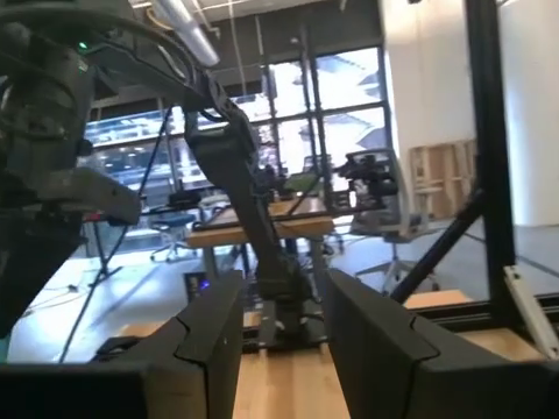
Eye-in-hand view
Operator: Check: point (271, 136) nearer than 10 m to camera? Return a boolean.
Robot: true
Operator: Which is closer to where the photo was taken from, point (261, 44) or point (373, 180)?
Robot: point (373, 180)
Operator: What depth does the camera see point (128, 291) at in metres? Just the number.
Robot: 3.93
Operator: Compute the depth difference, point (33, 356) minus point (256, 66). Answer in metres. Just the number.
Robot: -1.75
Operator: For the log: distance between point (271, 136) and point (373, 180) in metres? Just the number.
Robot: 2.52
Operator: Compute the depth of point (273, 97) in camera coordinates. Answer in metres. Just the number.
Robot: 4.44
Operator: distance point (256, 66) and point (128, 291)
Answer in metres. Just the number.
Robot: 2.94
